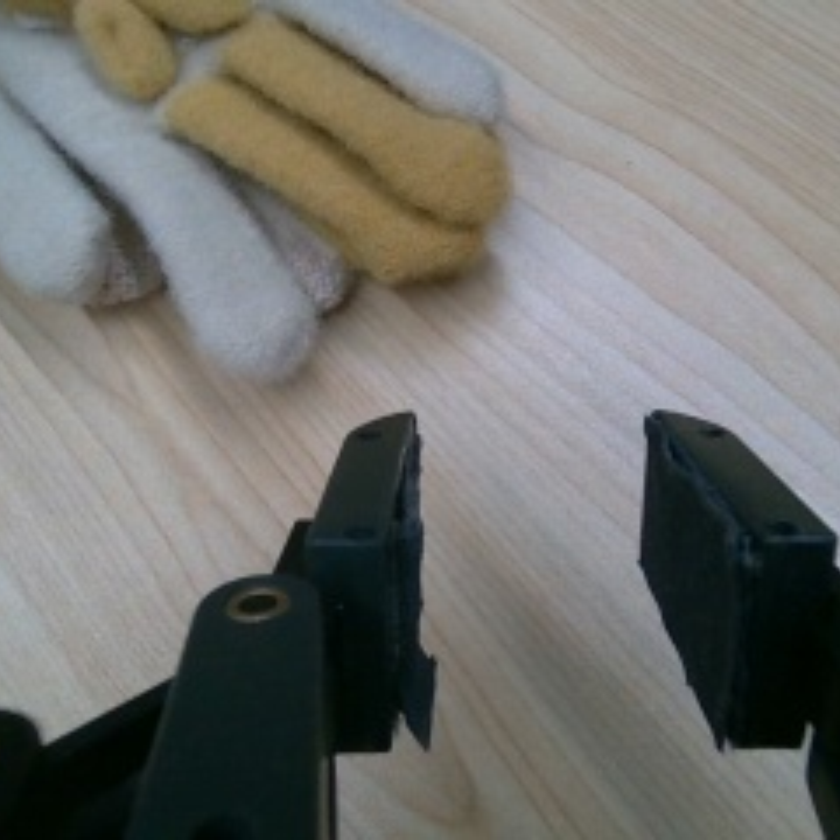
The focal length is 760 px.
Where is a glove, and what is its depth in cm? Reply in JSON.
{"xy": [110, 215], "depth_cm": 15.1}
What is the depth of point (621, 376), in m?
0.157
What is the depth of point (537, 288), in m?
0.165
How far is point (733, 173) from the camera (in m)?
0.176
